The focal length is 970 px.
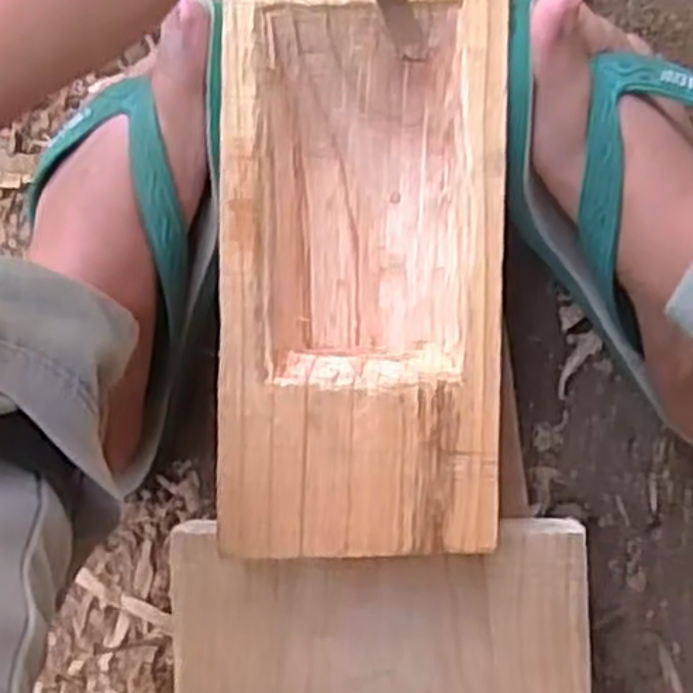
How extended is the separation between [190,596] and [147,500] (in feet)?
0.27

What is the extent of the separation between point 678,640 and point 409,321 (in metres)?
0.24

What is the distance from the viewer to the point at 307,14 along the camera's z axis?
15.66 inches

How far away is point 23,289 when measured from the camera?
1.085ft

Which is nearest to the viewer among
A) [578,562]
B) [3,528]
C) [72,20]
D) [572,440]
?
[72,20]

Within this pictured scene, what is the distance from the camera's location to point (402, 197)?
1.426 ft

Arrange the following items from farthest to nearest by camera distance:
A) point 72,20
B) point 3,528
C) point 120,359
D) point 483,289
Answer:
point 483,289 > point 120,359 > point 3,528 > point 72,20

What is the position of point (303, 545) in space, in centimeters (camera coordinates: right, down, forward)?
(-1.8, 8.3, 41.5)

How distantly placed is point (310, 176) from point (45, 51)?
205 millimetres

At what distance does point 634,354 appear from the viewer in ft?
1.58

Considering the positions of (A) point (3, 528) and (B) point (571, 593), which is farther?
(B) point (571, 593)

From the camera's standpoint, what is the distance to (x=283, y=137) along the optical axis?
0.42 metres

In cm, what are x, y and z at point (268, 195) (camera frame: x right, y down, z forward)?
(-3.3, -6.4, 40.8)

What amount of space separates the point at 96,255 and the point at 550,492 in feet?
0.85

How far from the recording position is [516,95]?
1.299 ft

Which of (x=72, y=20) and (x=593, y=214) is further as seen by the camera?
(x=593, y=214)

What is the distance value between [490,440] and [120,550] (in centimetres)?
23.6

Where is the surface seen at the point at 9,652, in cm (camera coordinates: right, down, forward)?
(-8.1, 7.3, 24.1)

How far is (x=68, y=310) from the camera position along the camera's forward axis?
0.33 metres

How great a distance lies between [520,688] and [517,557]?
0.196ft

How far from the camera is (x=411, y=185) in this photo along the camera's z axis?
433 millimetres

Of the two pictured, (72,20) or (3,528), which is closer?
(72,20)

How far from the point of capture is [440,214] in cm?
43.2
